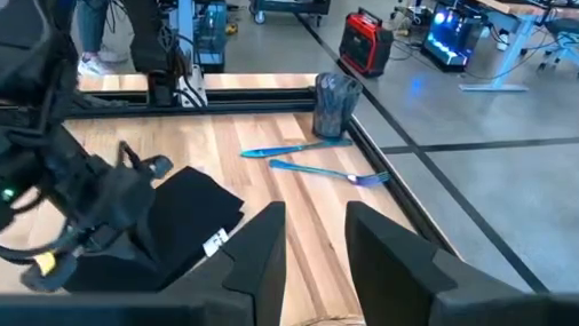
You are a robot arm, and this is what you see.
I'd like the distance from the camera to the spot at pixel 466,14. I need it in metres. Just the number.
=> 3.30
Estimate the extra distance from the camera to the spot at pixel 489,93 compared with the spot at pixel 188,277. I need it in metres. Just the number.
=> 3.15
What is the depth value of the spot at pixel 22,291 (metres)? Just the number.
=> 0.42
